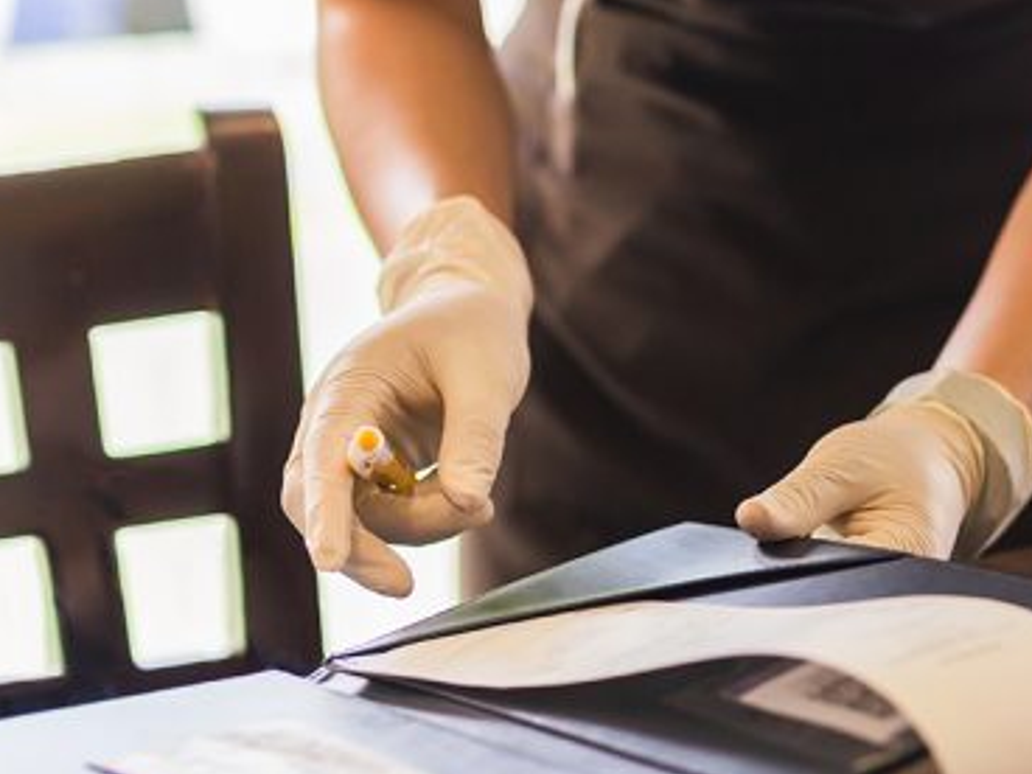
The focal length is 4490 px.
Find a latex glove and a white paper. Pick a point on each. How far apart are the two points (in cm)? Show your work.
Latex glove: pixel (416, 396), depth ≈ 180.9 cm
White paper: pixel (901, 652), depth ≈ 141.7 cm
Difference across the image ≈ 22.2 cm
Depth difference = 180.9 − 141.7 = 39.2 cm
Distance = √(difference across the image² + depth difference²) = √(22.2² + 39.2²) = 45.0 cm
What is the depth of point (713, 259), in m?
2.163
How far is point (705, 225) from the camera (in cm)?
216.6
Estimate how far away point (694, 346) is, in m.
2.164
